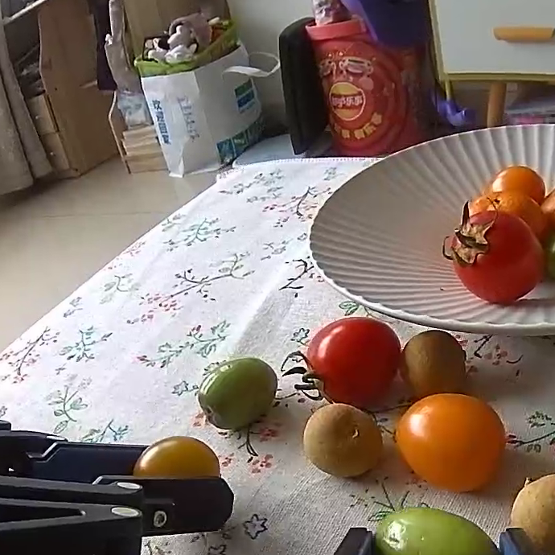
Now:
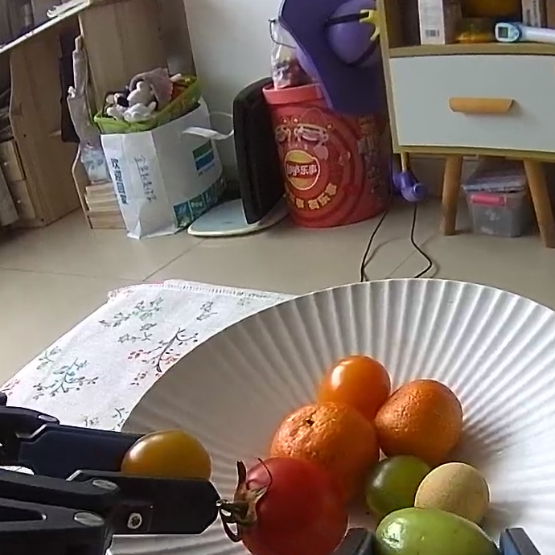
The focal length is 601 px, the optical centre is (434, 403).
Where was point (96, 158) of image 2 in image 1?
[134, 103]
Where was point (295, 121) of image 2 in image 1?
[340, 55]
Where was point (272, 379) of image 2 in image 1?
[434, 194]
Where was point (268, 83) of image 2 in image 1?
[309, 21]
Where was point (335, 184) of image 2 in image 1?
[380, 114]
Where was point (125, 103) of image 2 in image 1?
[165, 46]
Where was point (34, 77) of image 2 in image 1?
[62, 33]
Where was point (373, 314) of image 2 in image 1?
[512, 149]
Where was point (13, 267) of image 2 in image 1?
[51, 214]
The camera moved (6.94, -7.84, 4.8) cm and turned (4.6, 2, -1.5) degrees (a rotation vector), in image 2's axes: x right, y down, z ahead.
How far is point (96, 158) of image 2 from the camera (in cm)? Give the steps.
In image 1: (134, 103)
Lens distortion: too large to triangulate
Depth by eye ≈ 146.6 cm
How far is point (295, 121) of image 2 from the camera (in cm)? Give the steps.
In image 1: (340, 55)
Lens distortion: too large to triangulate
Depth by eye ≈ 118.6 cm
